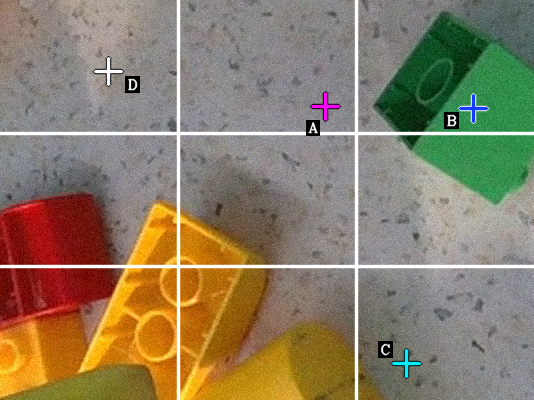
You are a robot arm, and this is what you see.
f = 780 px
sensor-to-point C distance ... 205 mm
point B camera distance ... 170 mm
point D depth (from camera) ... 252 mm
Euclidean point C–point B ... 73 mm
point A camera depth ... 217 mm
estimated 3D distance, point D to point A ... 75 mm
